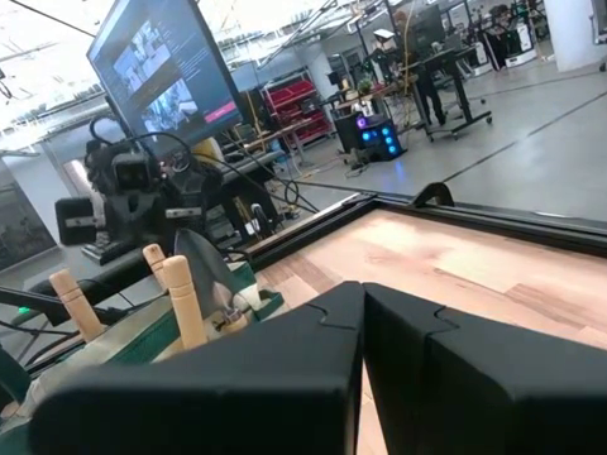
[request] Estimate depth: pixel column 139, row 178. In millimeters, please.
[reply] roughly 540 mm
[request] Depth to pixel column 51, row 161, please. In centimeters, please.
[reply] roughly 488.3 cm
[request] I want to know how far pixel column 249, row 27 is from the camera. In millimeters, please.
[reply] roughly 4984 mm
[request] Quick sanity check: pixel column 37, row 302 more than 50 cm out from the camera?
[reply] yep
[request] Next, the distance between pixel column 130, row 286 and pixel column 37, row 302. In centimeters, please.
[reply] roughly 37.9 cm
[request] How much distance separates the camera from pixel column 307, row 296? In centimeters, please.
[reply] roughly 59.4 cm
